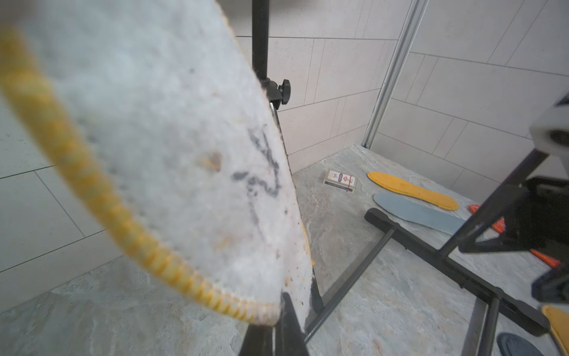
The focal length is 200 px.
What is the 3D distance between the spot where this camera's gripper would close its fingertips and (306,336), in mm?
260

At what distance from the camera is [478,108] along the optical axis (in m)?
0.582

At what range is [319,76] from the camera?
0.514 m

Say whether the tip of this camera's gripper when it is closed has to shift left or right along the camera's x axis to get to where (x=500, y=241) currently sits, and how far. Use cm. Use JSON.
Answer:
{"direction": "right", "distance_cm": 24.3}

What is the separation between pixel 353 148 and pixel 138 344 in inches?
31.47

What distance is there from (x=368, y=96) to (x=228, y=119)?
0.785 meters

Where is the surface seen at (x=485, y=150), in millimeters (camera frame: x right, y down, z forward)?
(632, -102, 598)

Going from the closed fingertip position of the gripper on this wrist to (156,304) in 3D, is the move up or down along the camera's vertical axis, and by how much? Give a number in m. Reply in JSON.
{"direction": "down", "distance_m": 0.123}

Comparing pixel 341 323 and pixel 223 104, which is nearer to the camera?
pixel 223 104

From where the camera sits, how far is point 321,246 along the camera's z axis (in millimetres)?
424

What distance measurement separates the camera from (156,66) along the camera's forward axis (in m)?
0.047

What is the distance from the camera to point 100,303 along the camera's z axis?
12.05 inches

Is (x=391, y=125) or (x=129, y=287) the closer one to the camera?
(x=129, y=287)

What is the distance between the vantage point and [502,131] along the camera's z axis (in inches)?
22.05

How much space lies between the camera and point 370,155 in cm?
75.5

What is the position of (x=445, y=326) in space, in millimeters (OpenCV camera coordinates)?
(281, 216, 327)

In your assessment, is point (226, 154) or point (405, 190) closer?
point (226, 154)

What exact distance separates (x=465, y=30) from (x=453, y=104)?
0.182 meters

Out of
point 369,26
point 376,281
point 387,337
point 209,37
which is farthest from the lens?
point 369,26

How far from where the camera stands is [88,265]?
0.346 meters

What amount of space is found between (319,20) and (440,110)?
505 mm

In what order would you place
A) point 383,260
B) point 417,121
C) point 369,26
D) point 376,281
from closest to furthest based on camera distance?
point 376,281 < point 383,260 < point 369,26 < point 417,121

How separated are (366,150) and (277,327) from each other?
2.675ft

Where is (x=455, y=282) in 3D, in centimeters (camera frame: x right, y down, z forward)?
(35.2, 17.5, 38.8)

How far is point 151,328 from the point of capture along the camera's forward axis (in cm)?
28.8

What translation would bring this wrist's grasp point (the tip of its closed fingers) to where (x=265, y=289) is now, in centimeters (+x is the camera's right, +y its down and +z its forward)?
(-0.4, -1.5, -2.1)

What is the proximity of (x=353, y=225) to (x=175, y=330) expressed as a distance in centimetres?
39.6
